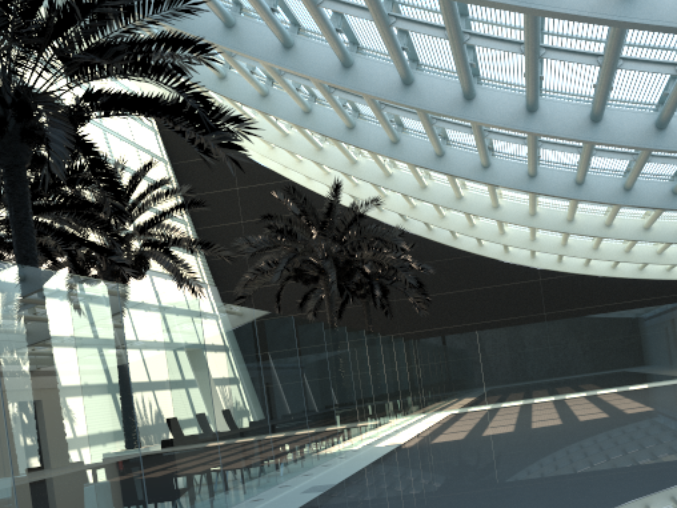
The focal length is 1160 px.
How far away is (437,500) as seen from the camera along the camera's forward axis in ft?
40.4

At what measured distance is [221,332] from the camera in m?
15.4

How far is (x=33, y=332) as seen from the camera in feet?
31.8

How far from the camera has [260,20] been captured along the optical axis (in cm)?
1894

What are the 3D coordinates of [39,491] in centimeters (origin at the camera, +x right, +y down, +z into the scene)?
(-237, 189, 926)

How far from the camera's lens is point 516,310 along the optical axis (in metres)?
41.7

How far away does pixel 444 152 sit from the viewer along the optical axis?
77.5ft

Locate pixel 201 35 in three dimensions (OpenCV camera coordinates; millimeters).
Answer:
(-2054, -3288, 18345)

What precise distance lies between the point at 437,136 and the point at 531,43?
8270 mm

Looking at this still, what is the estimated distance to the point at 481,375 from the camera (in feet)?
133

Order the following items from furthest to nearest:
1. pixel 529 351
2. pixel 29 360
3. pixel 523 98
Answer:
pixel 529 351, pixel 523 98, pixel 29 360

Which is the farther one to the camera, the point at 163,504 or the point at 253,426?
the point at 253,426

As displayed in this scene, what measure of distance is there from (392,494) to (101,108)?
5.49 m

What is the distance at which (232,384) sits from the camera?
15.5m

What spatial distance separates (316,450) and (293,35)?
7120 millimetres

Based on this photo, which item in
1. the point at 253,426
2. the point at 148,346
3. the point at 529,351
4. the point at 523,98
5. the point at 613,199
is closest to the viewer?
the point at 148,346

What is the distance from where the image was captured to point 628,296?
4109cm

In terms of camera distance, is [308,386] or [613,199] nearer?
[308,386]

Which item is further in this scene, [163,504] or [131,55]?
[131,55]

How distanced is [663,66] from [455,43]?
8.38 ft

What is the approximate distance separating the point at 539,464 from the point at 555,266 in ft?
87.9

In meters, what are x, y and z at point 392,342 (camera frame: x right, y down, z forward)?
(1.59, 2.59, 33.96)

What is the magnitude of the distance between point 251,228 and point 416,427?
14.6 m
